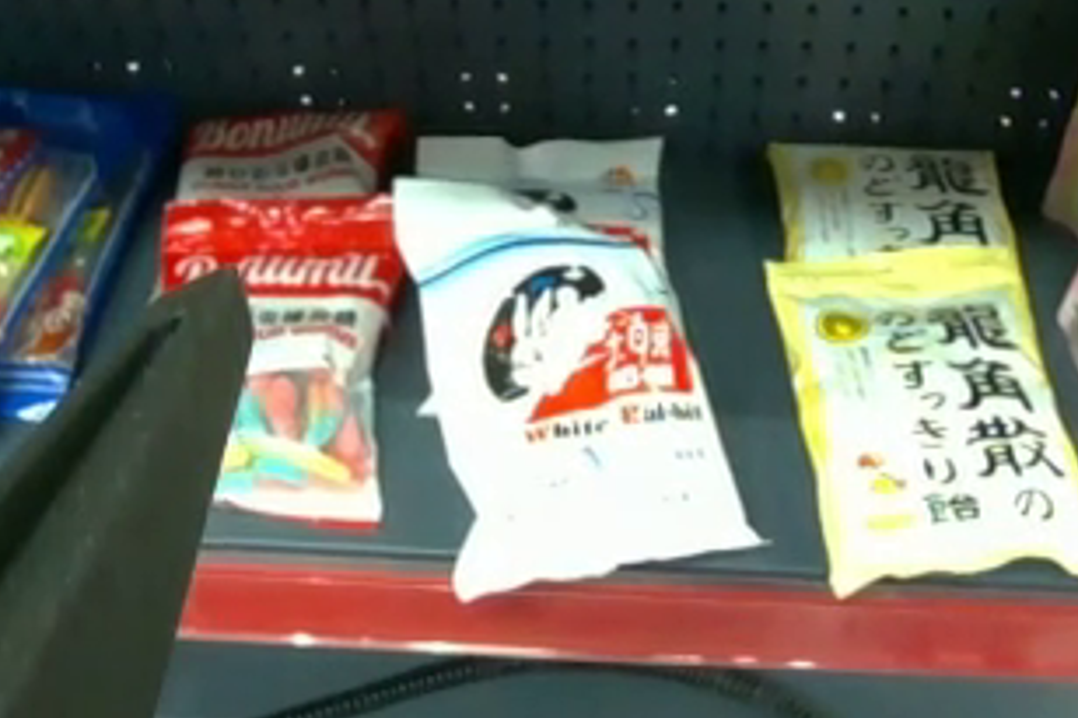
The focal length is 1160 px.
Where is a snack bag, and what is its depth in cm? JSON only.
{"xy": [565, 376], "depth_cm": 48.4}
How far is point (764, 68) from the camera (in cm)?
59.5
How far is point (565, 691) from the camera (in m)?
0.807
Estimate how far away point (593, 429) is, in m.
0.469
